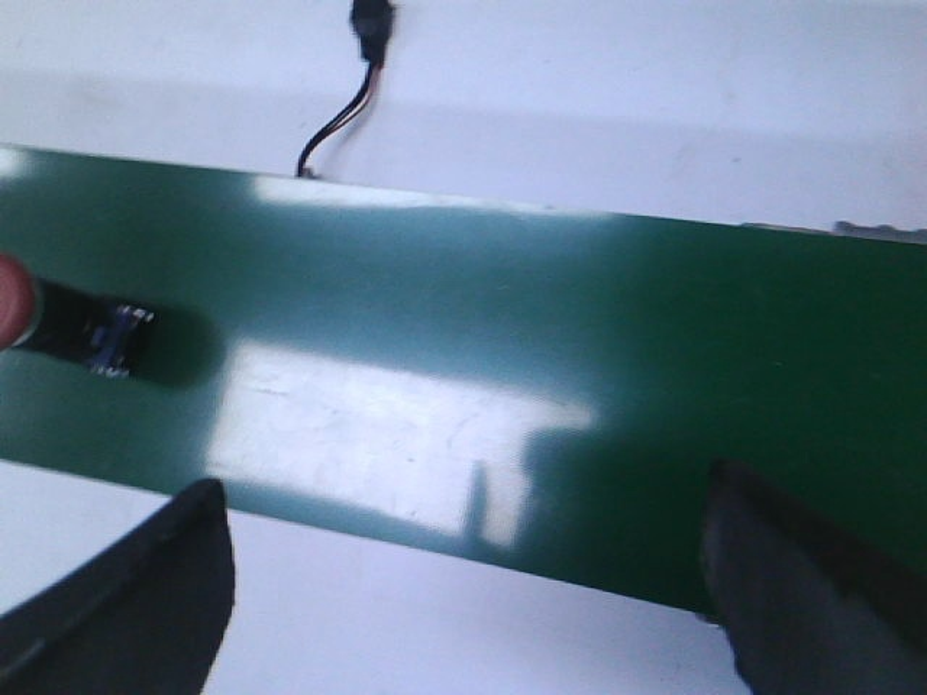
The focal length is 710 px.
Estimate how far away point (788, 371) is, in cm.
26.5
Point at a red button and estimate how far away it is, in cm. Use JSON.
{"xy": [18, 293], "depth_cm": 24.1}
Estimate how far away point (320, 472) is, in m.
0.286
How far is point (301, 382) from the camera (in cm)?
29.3
